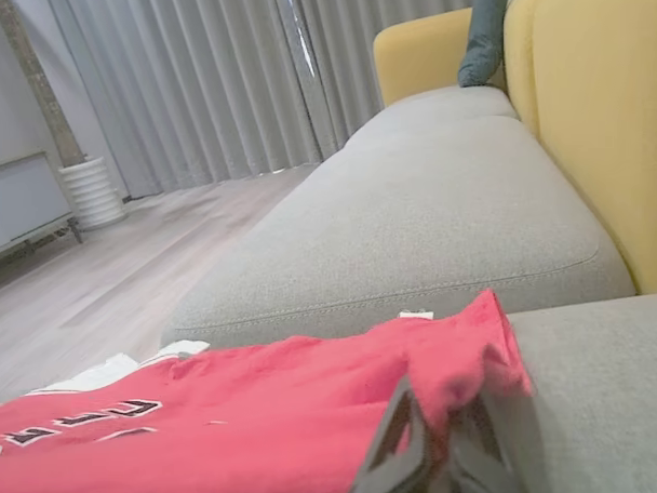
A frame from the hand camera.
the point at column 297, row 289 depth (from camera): 0.6 m
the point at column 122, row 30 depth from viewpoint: 4.0 m
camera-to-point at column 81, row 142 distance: 3.9 m
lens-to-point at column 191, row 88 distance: 4.0 m
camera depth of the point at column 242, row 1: 3.7 m
